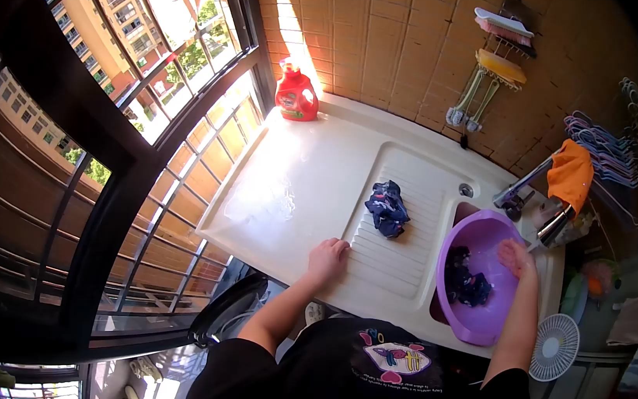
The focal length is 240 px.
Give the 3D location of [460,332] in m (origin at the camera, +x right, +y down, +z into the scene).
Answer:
(0.393, 0.359, 0.499)

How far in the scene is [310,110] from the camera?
775 mm

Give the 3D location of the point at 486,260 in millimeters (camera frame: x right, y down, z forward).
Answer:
(625, 217, 713)

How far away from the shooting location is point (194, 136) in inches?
52.76

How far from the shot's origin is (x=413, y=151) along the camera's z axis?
753 mm

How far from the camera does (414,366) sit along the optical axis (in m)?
0.249

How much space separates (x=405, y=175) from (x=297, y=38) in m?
0.560

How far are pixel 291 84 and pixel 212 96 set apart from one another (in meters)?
0.239

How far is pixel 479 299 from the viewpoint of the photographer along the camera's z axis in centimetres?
65.1

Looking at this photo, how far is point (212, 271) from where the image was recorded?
5.903ft

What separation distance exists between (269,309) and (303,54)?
2.419 ft

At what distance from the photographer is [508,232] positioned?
0.606 metres

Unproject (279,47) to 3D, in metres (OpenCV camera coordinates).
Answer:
(-0.134, -0.522, 0.693)

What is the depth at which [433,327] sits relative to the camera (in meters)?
0.508

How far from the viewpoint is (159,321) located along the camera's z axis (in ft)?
3.992

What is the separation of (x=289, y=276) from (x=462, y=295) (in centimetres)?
59.7

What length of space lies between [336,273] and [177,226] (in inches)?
58.92
